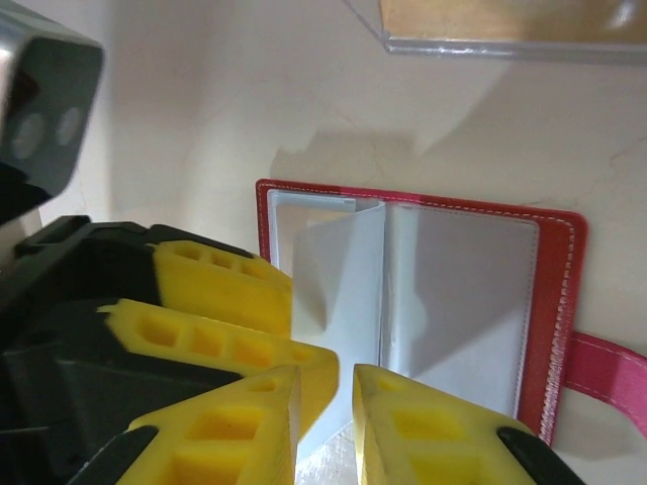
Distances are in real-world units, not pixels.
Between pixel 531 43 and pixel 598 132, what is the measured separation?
1.35 inches

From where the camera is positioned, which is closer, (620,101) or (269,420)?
(269,420)

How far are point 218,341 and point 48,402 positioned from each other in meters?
0.037

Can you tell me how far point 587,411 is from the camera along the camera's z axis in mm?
134

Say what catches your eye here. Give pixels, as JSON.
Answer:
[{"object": "clear tray", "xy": [485, 45]}]

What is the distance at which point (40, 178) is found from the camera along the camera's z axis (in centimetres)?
10.8

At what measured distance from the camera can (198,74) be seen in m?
0.243

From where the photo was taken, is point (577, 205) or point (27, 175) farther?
point (577, 205)

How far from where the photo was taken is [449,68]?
14.0 cm

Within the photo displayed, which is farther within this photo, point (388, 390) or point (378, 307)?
point (378, 307)

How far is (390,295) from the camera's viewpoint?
171 millimetres

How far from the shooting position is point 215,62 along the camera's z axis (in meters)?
0.229

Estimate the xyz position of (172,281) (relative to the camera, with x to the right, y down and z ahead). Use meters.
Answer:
(-0.049, 0.013, 0.131)

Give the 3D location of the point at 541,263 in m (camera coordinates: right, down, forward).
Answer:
(0.071, 0.007, 0.127)

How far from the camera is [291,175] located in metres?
0.207

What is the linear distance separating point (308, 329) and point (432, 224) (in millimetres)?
63

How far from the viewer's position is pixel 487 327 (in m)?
0.144
